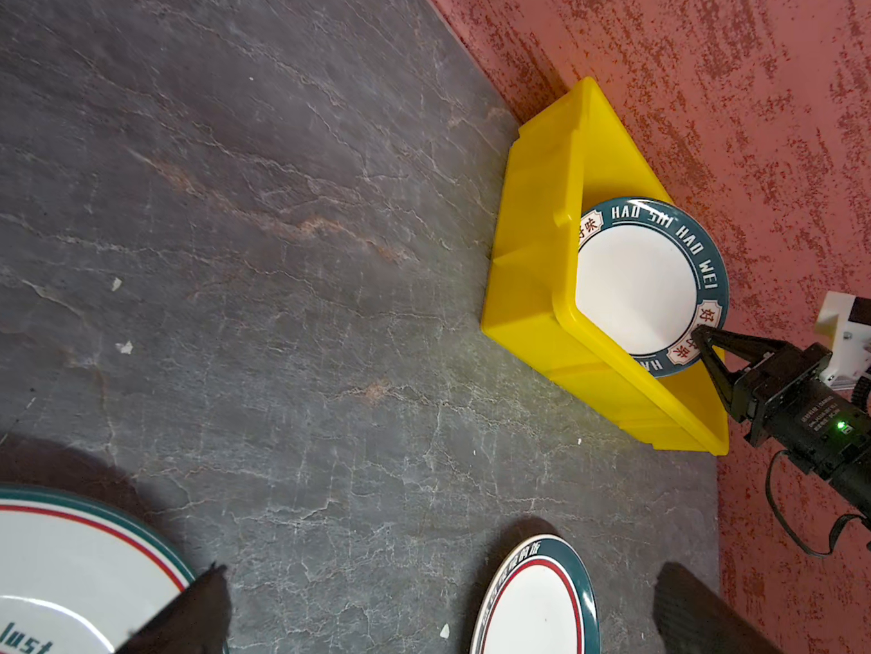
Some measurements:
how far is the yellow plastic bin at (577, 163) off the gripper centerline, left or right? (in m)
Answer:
Right by 0.112 meters.
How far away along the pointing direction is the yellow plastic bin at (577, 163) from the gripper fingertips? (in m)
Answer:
0.321 meters.
